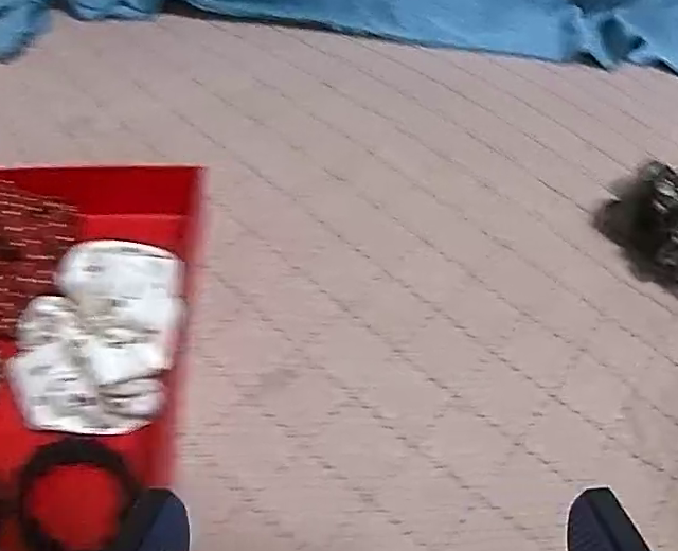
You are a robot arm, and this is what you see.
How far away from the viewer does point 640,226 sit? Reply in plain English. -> In camera coordinates, point 640,226 has a depth of 0.346 meters.
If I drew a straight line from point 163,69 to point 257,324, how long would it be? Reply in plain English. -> Point 163,69 and point 257,324 sit about 0.258 meters from each other.
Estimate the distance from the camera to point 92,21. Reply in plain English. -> The camera depth at point 92,21 is 0.523 meters.
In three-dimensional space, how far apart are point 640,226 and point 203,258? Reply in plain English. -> The straight-line distance between point 640,226 and point 203,258 is 0.243 meters.
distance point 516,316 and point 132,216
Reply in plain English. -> Point 132,216 lies at a distance from point 516,316 of about 0.210 meters.
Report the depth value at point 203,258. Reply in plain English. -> Point 203,258 has a depth from the camera of 0.331 meters.
